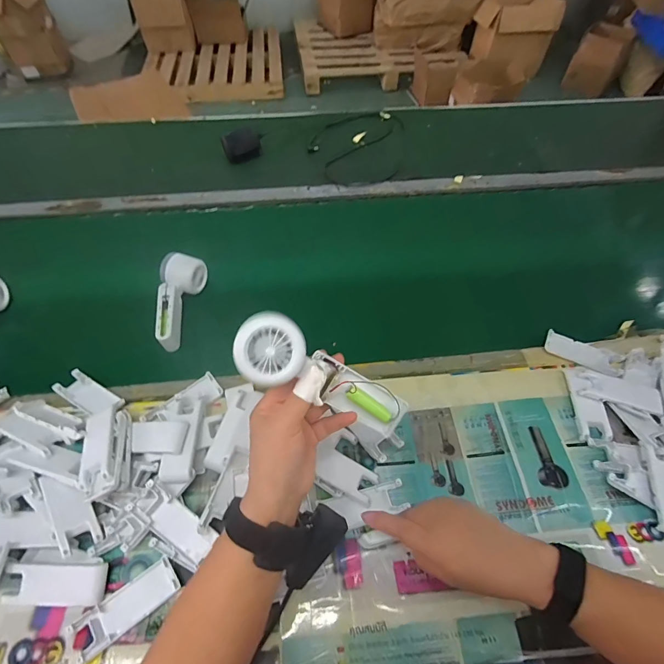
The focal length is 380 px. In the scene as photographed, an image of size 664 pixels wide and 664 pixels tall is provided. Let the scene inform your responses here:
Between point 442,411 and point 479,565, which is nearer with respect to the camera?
point 479,565

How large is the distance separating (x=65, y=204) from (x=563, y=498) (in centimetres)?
98.0

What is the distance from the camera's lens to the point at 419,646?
0.35 m

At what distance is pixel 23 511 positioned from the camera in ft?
1.35

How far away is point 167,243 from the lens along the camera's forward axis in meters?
0.74

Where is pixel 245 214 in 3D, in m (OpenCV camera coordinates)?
(-0.172, -0.230, 0.764)

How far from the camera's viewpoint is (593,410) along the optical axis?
0.49 meters

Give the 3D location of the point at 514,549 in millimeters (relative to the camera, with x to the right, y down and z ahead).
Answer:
(160, 191, 316)

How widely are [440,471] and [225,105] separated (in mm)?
2431

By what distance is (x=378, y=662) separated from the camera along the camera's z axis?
34.3cm

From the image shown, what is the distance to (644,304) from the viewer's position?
1327 mm

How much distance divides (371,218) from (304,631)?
669 millimetres

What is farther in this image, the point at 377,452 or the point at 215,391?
the point at 215,391

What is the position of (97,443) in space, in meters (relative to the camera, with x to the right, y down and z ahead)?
(-0.281, 0.135, 0.442)

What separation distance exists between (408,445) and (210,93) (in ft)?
8.56

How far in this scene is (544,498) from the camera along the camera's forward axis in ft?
1.43

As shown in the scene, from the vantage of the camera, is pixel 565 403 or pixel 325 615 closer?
pixel 325 615

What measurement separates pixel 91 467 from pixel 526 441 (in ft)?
1.73

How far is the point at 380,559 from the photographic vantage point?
1.303 ft

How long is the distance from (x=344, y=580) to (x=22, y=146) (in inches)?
44.70

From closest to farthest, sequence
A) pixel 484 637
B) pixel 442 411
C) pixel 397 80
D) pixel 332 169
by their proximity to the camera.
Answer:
pixel 484 637 < pixel 442 411 < pixel 332 169 < pixel 397 80

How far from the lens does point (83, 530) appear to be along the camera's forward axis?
0.40m

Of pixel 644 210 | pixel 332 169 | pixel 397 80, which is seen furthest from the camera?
pixel 397 80
